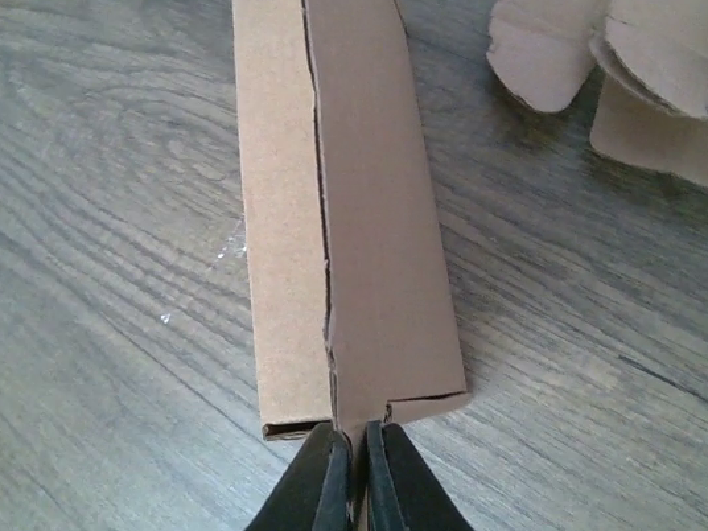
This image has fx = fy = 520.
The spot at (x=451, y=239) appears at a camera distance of 25.0 cm.
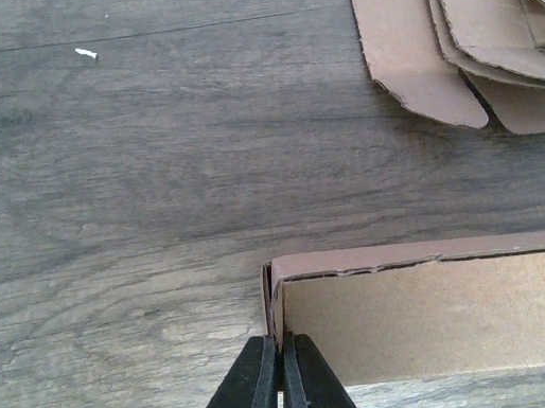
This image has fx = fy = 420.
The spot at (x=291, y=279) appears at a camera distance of 10.2 cm.
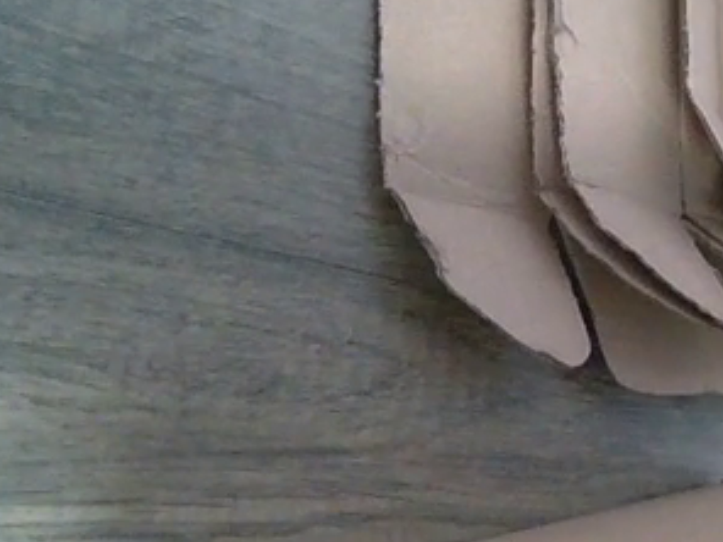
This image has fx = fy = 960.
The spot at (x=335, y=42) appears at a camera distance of 26.9 cm.
